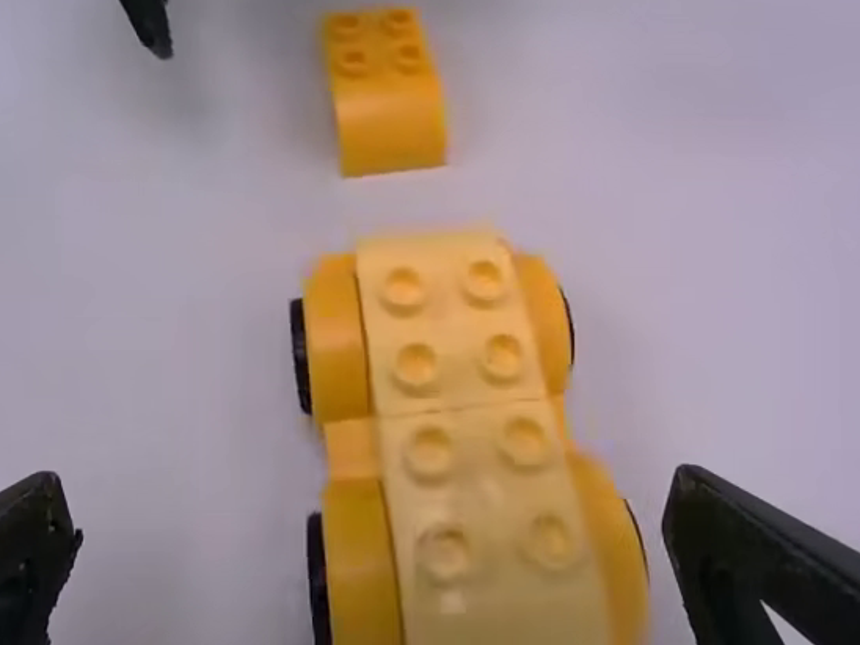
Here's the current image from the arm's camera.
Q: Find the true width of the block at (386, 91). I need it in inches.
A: 1.3 inches
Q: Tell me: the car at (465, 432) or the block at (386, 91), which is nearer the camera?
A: the car
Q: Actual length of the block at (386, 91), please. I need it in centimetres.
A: 5.2 centimetres
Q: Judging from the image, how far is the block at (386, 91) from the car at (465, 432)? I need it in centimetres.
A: 10.5 centimetres
